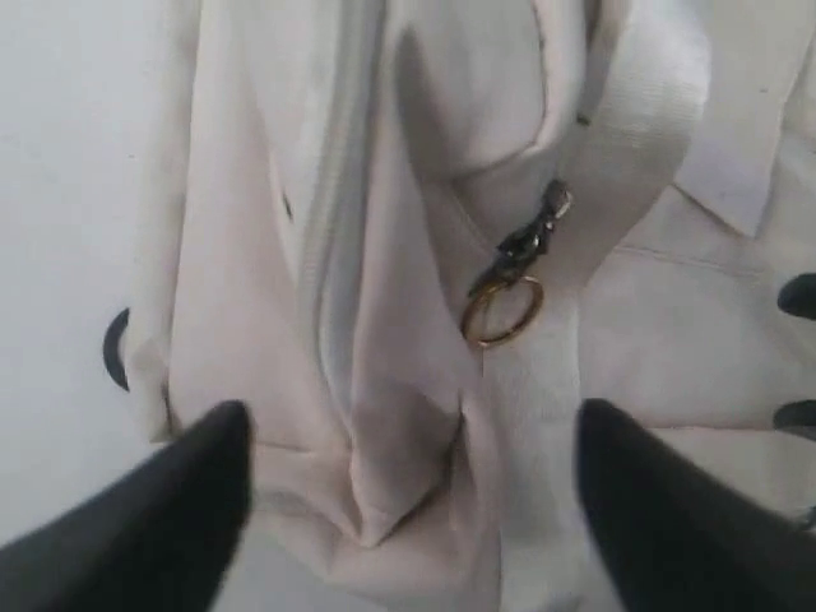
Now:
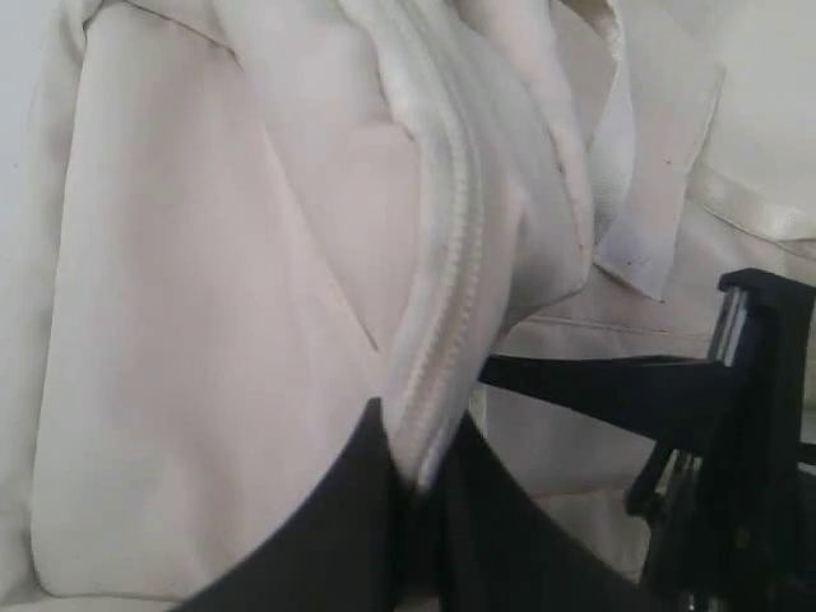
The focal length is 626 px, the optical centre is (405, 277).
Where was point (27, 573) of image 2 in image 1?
[165, 418]
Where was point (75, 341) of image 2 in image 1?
[206, 222]
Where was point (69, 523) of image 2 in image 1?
[202, 377]
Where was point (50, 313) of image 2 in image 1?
[184, 197]
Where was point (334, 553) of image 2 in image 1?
on the gripper
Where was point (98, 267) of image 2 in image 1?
[225, 158]
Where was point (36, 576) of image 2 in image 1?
[173, 422]
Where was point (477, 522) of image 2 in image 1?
on the gripper
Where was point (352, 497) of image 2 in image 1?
on the gripper
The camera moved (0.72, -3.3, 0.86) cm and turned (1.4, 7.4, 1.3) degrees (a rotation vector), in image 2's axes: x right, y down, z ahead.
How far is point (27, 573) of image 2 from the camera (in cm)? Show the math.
In image 1: (165, 418)
Lens distortion: small
Corrected for the turn = (165, 418) rotated by (-1.4, -7.4, -1.3) degrees = (69, 450)
Disparity in y = 450 - 573 = -123 px
Pixels from centre = 450 - 277 = 173 px
Depth = (focal length * move down - pixels from centre * move ahead) / disparity = (626 * (-3.3) - 173 * 0.86) / (-123) = (-2065.8 - 148.78) / (-123) = -2214.58 / (-123) = 18.0 cm
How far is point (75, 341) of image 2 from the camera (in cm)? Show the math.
In image 1: (206, 222)
Lens distortion: small
Corrected for the turn = (206, 222) rotated by (-1.4, -7.4, -1.3) degrees = (112, 241)
Disparity in y = 241 - 341 = -100 px
Pixels from centre = 241 - 277 = -36 px
Depth = (focal length * move down - pixels from centre * move ahead) / disparity = (626 * (-3.3) - (-36) * 0.86) / (-100) = (-2065.8 - (-30.96)) / (-100) = -2034.84 / (-100) = 20.3 cm
